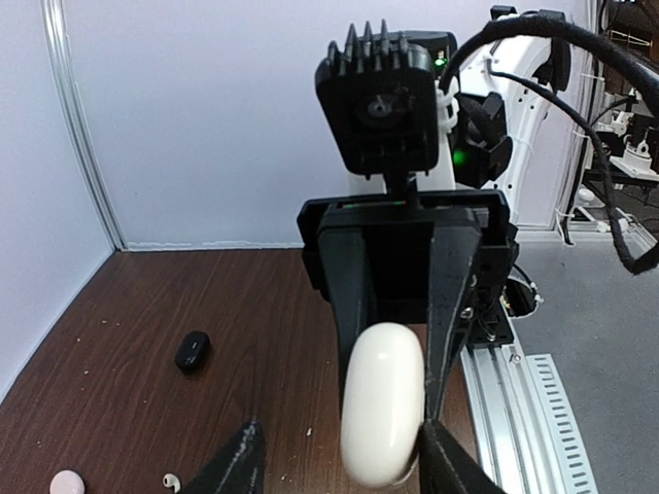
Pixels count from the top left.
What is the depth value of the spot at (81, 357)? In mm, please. 437
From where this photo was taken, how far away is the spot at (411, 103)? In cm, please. 9.4
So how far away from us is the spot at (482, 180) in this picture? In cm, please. 23.9
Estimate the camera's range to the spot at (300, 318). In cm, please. 49.7
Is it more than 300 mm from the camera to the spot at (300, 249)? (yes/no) yes
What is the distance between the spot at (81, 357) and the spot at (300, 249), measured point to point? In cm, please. 43.8
